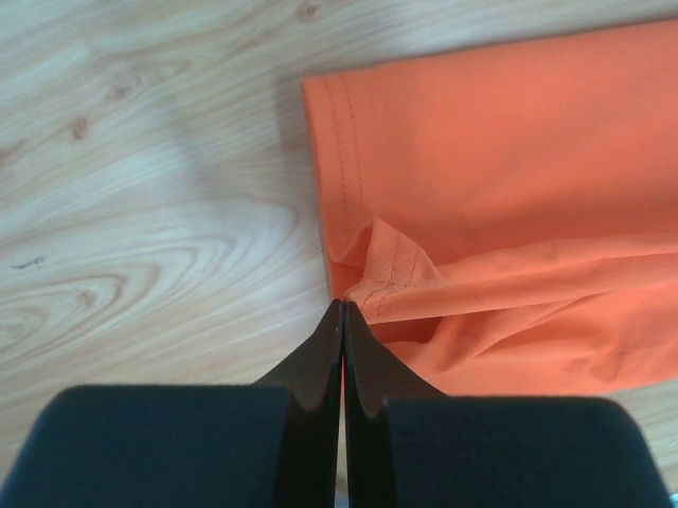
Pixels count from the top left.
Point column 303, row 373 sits 8 cm from the camera.
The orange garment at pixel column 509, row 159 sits 19 cm from the camera.
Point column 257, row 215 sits 18 cm from the camera.
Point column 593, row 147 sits 19 cm from the camera.
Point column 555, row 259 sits 20 cm from the camera.
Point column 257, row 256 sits 19 cm from the camera.
